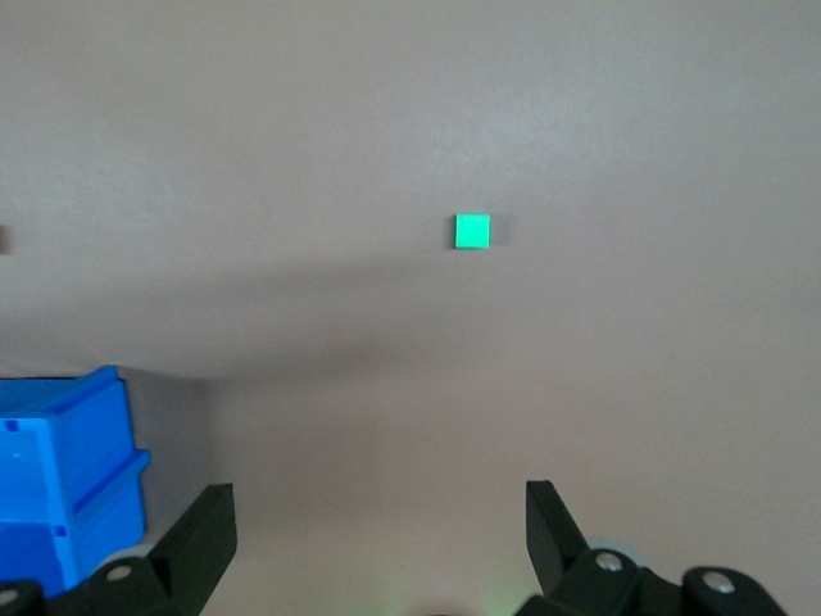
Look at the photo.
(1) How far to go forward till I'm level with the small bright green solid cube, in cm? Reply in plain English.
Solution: It's 37.7 cm.
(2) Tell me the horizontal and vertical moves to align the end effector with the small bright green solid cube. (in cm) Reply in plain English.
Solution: Move 7.5 cm to the right and 10.7 cm up.
